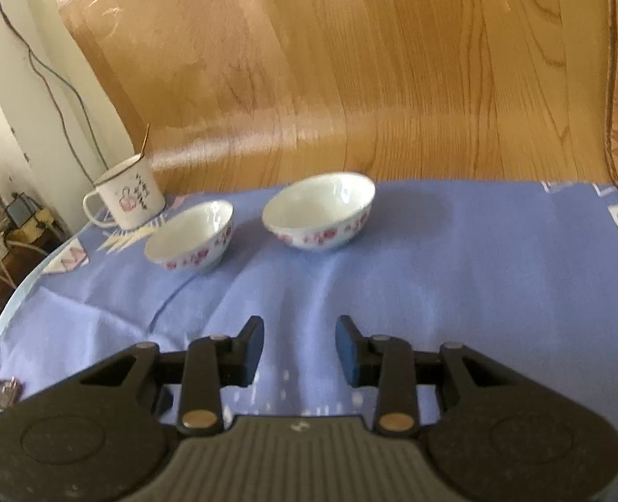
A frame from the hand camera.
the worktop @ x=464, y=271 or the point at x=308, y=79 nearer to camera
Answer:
worktop @ x=464, y=271
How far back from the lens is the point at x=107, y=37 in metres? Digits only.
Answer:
0.373
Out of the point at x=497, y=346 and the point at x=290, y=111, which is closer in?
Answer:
point at x=497, y=346
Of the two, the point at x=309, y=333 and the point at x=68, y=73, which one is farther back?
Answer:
point at x=68, y=73
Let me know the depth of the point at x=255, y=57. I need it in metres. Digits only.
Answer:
0.358
